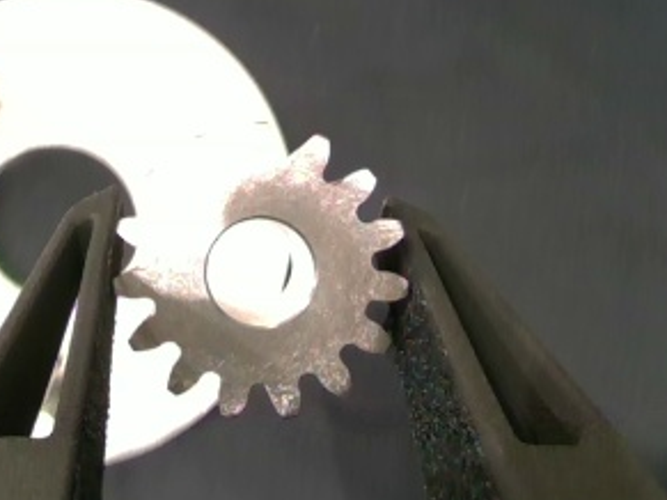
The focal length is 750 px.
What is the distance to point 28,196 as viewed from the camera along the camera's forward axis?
21.9cm

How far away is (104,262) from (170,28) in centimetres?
14.5

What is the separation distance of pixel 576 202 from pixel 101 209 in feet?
0.558

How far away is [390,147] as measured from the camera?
23.5cm

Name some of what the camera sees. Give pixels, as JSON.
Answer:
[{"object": "smaller gear", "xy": [262, 278]}]

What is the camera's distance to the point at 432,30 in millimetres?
238

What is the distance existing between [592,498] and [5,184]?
0.194 metres

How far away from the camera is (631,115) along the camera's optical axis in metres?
0.244

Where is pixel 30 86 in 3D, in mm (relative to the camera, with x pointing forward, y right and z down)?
(218, -94, -51)

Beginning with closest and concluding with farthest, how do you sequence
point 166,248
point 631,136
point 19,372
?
point 19,372 → point 166,248 → point 631,136

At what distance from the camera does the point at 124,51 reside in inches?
8.73

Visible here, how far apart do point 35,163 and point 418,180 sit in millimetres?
118

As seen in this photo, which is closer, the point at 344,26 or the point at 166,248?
the point at 166,248

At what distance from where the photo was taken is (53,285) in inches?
3.72

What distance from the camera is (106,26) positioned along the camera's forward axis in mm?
221

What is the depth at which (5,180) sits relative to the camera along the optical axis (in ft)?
0.715

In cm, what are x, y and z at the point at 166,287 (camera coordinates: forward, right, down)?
(10.4, -2.4, 0.5)

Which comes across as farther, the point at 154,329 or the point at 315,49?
the point at 315,49
